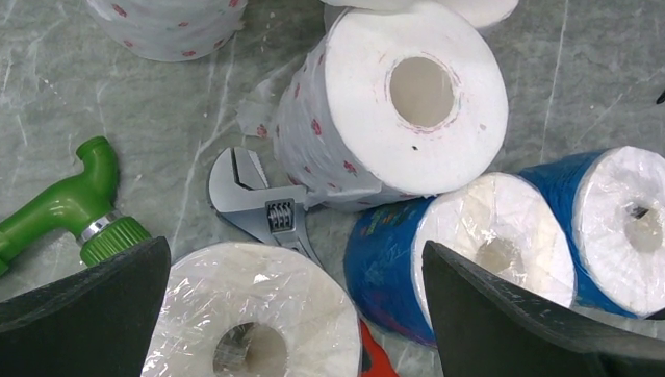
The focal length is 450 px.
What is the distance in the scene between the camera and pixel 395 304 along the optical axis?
266 millimetres

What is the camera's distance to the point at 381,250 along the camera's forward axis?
27.9 centimetres

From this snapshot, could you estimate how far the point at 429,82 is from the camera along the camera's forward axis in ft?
0.812

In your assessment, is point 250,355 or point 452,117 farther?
point 452,117

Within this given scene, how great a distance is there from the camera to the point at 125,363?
0.112 metres

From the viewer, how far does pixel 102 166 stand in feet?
0.880

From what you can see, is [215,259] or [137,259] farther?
[215,259]

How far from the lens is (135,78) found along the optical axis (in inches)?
11.83

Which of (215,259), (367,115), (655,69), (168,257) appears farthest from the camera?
(655,69)

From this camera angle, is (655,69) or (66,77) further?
(655,69)

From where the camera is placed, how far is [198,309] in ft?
0.643

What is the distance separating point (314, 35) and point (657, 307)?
0.994 feet

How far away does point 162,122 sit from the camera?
303mm

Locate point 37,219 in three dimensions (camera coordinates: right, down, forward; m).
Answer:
(-0.166, 0.017, 0.244)

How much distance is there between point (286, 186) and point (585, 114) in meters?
0.313

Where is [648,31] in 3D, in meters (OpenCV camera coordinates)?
(0.337, -0.167, 0.493)

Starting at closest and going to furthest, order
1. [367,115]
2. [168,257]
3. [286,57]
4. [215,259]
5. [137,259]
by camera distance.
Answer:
[137,259], [168,257], [215,259], [367,115], [286,57]

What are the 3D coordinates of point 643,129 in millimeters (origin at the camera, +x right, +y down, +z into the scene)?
(316, -60, 469)

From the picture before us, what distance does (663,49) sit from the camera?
0.497 metres

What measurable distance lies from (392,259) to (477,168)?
7.0cm

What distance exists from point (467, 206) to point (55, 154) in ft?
0.834

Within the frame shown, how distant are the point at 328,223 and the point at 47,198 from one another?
18.3 centimetres

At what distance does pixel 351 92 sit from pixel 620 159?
196mm
